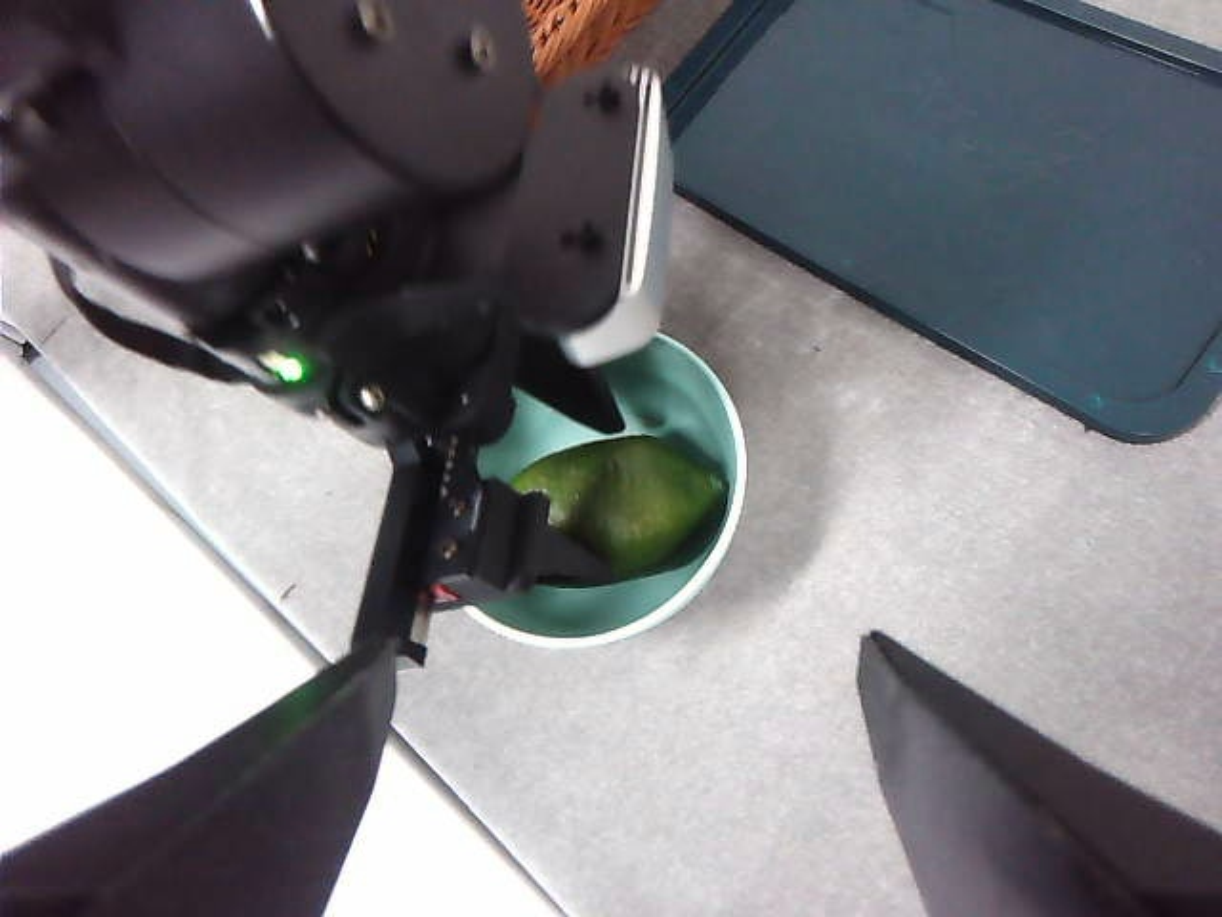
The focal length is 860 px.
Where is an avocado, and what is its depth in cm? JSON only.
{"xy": [619, 501], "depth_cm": 29.7}
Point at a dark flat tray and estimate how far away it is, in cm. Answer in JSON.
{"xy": [955, 190], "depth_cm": 36.0}
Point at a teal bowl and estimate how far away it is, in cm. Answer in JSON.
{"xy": [722, 432], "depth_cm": 30.5}
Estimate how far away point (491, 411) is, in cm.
22.9
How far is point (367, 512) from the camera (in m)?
0.38
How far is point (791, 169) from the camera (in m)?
0.38
